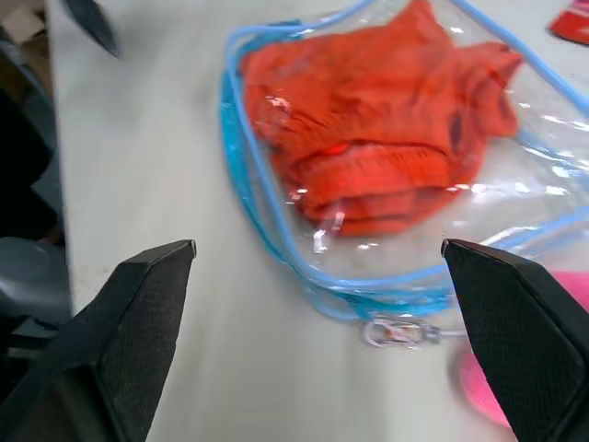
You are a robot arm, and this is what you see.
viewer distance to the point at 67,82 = 0.372 m
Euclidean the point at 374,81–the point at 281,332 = 0.165 m
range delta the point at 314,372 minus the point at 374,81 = -0.049 m
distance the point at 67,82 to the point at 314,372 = 0.378 m
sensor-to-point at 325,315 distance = 0.198 m
